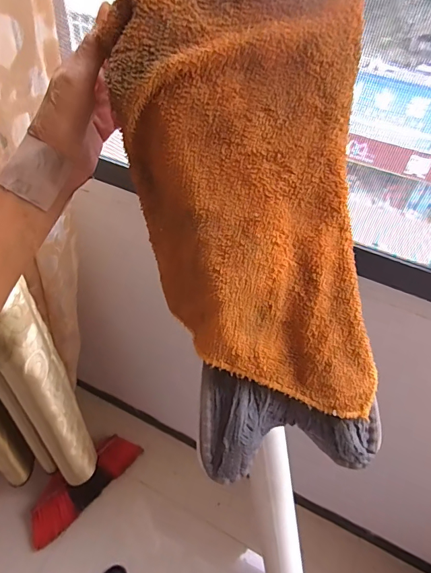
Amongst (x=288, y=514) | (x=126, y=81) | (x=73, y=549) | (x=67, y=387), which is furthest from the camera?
(x=73, y=549)

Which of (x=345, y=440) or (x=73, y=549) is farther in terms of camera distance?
(x=73, y=549)

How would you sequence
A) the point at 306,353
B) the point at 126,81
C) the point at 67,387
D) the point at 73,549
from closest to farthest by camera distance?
the point at 126,81, the point at 306,353, the point at 67,387, the point at 73,549

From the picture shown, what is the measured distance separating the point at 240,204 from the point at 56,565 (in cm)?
137.1

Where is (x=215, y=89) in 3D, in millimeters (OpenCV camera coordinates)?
(0, -122, 243)

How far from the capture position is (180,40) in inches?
9.32

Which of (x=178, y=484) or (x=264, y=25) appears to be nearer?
(x=264, y=25)

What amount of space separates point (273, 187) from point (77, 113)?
142mm

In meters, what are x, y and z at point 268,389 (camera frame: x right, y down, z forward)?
(0.038, 0.074, 0.292)

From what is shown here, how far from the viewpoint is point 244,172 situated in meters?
0.253

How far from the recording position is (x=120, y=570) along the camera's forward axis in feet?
3.761

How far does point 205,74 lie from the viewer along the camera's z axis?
0.788ft

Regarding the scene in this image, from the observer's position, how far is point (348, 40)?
0.253 m

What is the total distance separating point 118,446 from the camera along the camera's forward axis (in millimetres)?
1322

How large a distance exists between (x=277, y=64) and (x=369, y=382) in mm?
224

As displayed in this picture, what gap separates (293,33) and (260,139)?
0.066m

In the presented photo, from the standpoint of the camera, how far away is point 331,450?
302mm

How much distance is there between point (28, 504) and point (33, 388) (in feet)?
2.490

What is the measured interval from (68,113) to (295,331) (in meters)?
0.214

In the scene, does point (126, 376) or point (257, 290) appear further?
point (126, 376)

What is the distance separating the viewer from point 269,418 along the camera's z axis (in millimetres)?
299

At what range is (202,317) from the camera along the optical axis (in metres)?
0.273

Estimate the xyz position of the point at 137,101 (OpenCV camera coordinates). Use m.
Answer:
(-0.048, -0.113, 0.239)
